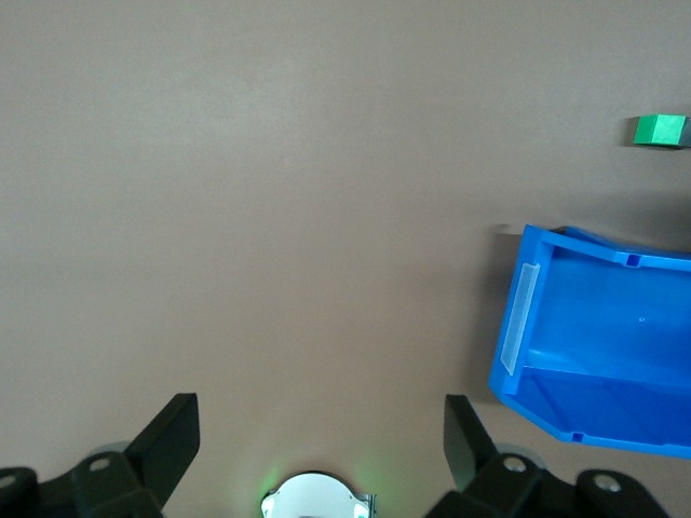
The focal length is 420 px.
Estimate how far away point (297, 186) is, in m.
0.592
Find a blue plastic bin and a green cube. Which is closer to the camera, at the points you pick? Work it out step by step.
Blue plastic bin: at (594, 356), depth: about 62.9 cm
Green cube: at (659, 130), depth: about 50.5 cm
Compare the depths: 50.5 < 62.9
Closer to the camera: green cube
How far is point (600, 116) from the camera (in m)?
0.539
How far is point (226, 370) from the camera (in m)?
0.679
